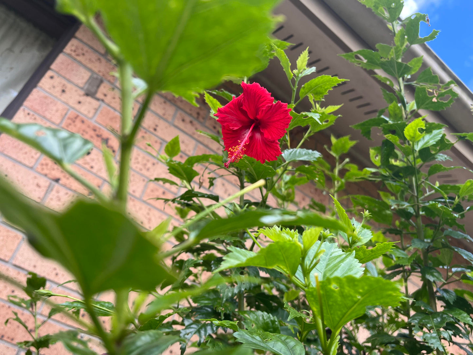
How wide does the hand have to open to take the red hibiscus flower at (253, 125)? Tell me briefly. Probably around 105mm.
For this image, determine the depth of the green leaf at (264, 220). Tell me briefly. Roughly 231mm.
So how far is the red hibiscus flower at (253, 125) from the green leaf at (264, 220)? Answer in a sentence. It comes to 336mm.
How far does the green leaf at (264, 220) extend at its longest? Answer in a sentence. It comes to about 97mm.
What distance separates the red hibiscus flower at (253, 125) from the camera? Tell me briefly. 550mm, roughly.
